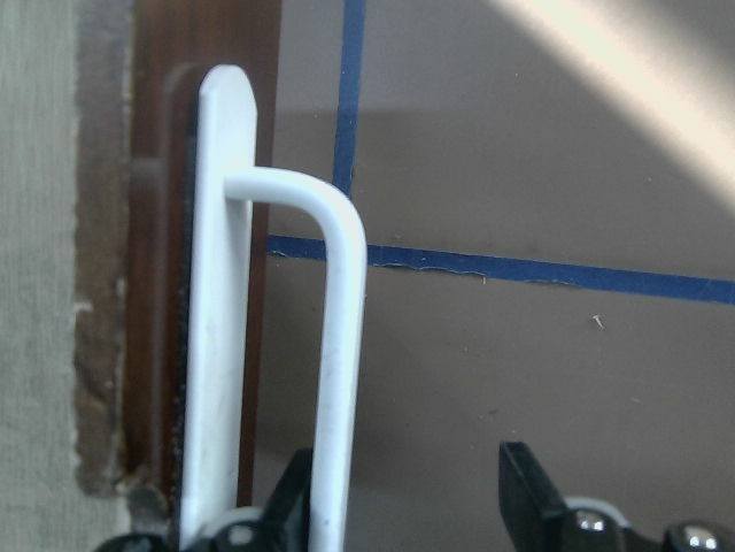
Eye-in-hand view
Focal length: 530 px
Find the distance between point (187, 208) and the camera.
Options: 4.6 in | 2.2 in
4.6 in
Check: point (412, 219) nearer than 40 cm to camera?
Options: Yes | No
Yes
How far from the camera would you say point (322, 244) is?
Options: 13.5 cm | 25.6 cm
25.6 cm
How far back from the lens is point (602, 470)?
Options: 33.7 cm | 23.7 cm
23.7 cm
